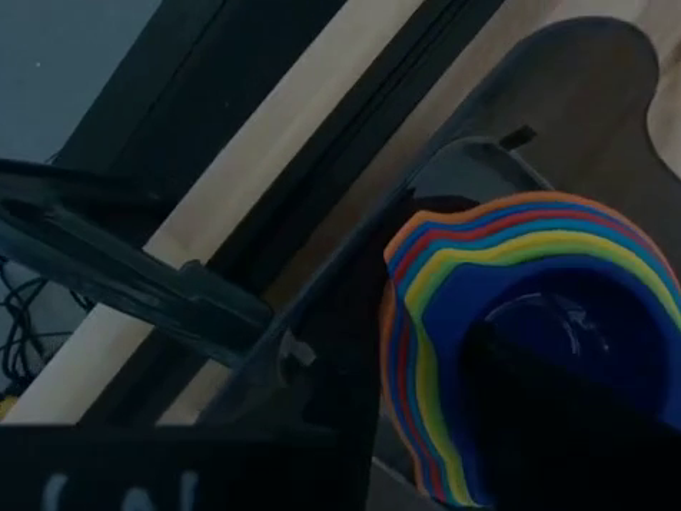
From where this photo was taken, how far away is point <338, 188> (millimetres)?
168 mm.
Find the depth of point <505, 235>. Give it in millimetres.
98 mm.
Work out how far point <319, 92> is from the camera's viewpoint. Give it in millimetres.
157 mm.
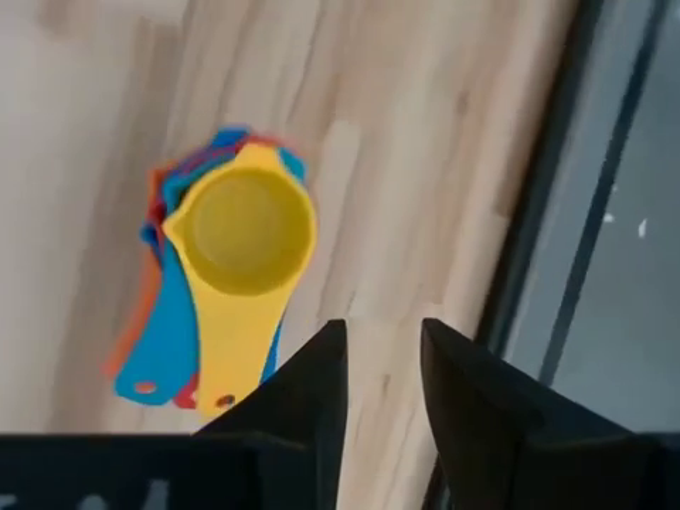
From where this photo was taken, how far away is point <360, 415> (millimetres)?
339 mm.
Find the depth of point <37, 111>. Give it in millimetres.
243 mm.
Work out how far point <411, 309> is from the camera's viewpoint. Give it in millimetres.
341 mm.
